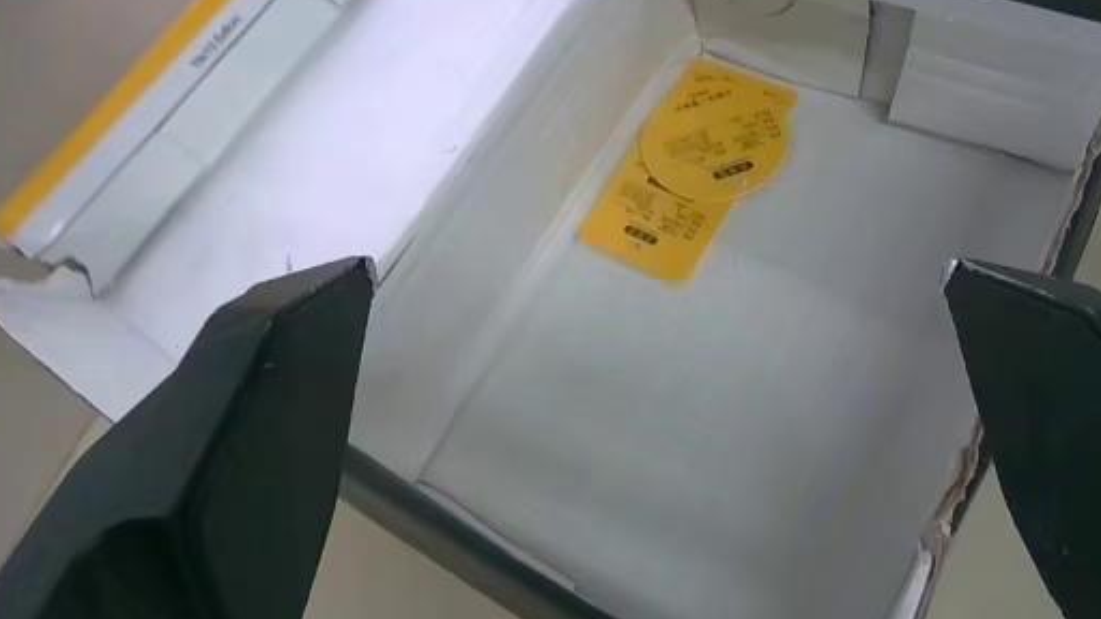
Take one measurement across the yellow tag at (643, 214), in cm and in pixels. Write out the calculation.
True size ≈ 3.5 cm
Endpoints: (604, 193), (704, 248)
Size in pixels = √((704 − 604)² + (248 − 193)²) = 114 px
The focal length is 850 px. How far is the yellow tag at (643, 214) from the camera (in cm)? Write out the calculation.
Distance from the camera = focal length × true size ÷ size in pixels = 850 × 3.5 ÷ 114 = 26.1 cm
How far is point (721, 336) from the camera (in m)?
0.231
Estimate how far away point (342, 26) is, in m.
0.255
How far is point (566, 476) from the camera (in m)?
0.220
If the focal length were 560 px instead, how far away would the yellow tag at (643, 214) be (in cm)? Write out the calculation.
Distance from the camera = focal length × true size ÷ size in pixels = 560 × 3.5 ÷ 114 = 17.2 cm
